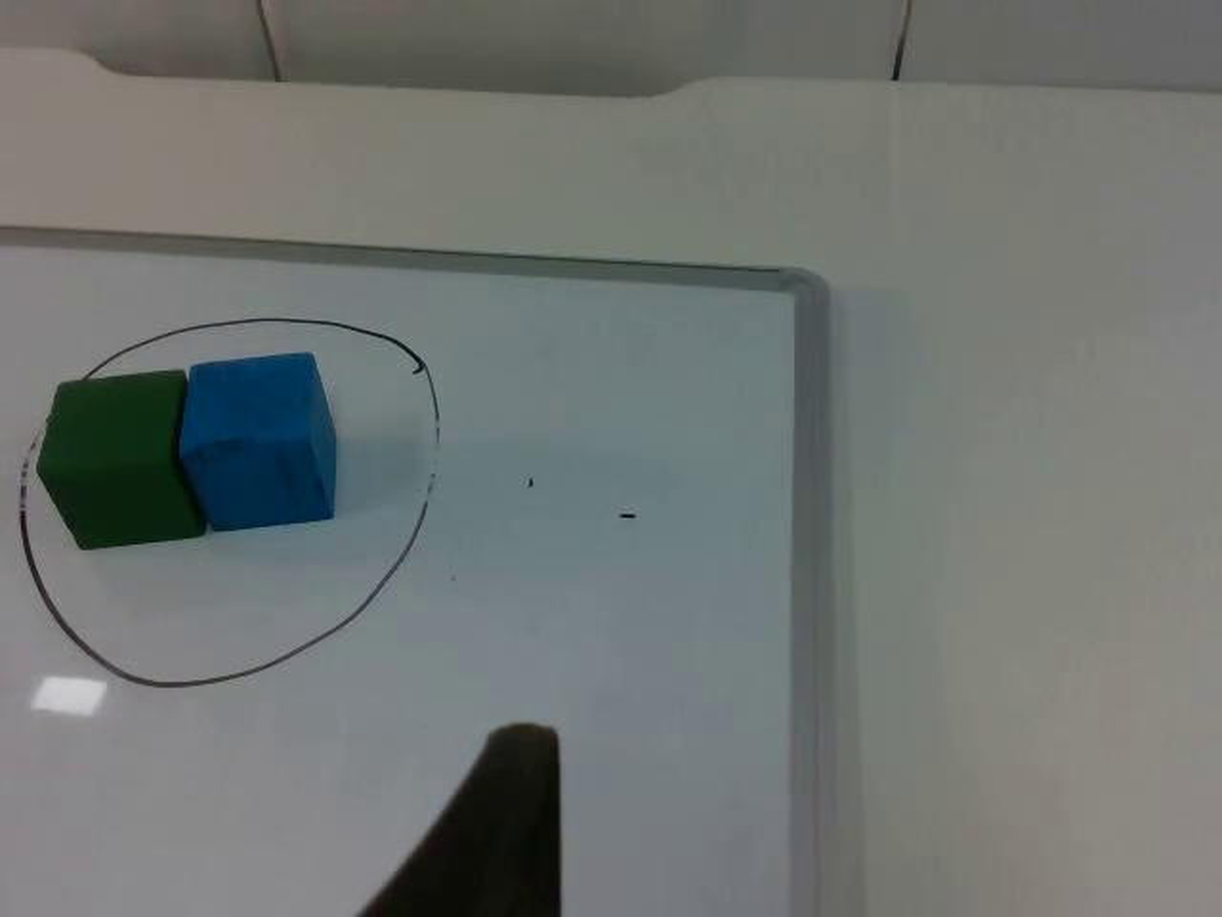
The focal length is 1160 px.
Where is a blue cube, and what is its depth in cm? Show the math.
Location: (256, 440)
Edges: (247, 360), (265, 523)
Span in the image = sqrt((265 - 247)^2 + (523 - 360)^2) = 164 px
Real span ≈ 6.6 cm
Depth = focal length * real span / span in the image = 1160 * 6.6 / 164 = 46.7 cm
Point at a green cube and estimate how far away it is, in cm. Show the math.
Location: (107, 463)
Edges: (106, 379), (127, 544)
Span in the image = sqrt((127 - 106)^2 + (544 - 379)^2) = 166 px
Real span ≈ 6.5 cm
Depth = focal length * real span / span in the image = 1160 * 6.5 / 166 = 45.4 cm
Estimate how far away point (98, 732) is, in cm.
41.8
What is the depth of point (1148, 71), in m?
0.71
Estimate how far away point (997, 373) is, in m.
0.53
